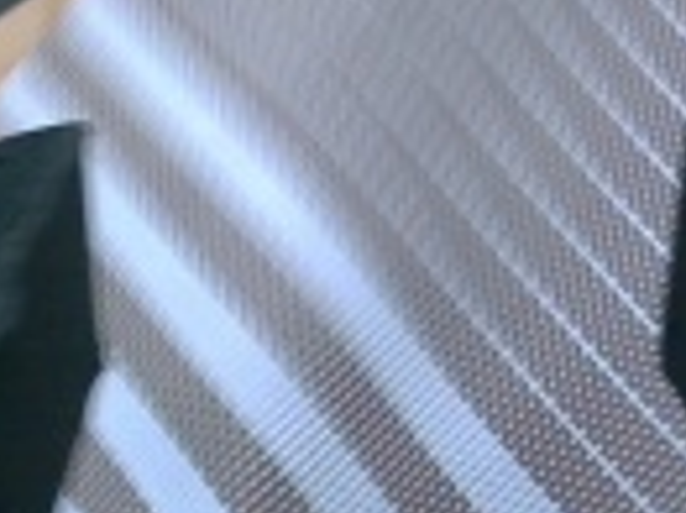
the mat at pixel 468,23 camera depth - 32 cm.
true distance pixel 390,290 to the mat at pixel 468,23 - 9 cm.
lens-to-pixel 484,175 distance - 28 cm.
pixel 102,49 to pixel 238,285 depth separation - 7 cm.
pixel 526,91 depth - 30 cm.
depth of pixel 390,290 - 27 cm.
